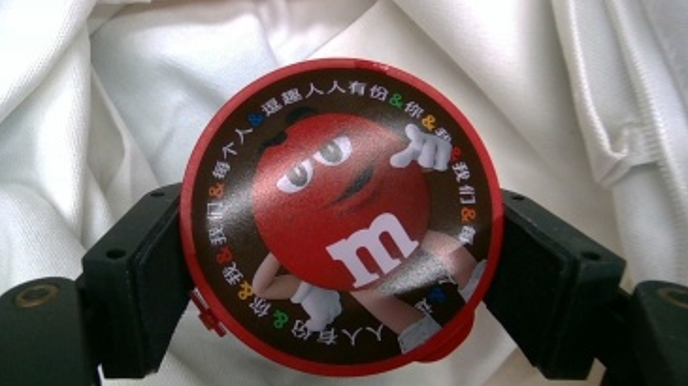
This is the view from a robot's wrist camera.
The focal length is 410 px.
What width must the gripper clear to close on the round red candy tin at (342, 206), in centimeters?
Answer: 6.8 cm
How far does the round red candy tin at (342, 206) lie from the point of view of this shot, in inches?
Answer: 3.4 in
